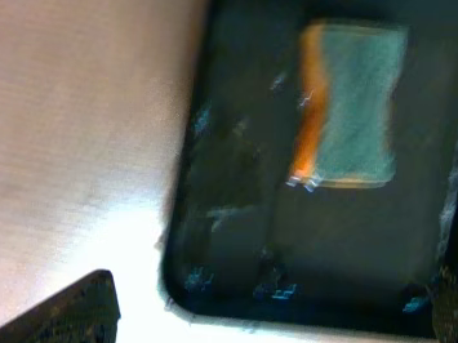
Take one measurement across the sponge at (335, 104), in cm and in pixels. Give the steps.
Actual size ~ 4.8 cm
Opposite edges: (305, 102), (389, 108)
Size in pixels = sqrt((389 - 305)**2 + (108 - 102)**2) = 84 px
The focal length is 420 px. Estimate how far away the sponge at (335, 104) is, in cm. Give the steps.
Depth = focal length * actual size / size in pixels = 420 * 4.8 / 84 = 24.0 cm
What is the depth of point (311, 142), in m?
0.242
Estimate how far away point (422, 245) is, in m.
0.279
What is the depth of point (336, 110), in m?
0.236
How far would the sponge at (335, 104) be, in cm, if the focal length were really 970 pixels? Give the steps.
Depth = focal length * actual size / size in pixels = 970 * 4.8 / 84 = 55.4 cm
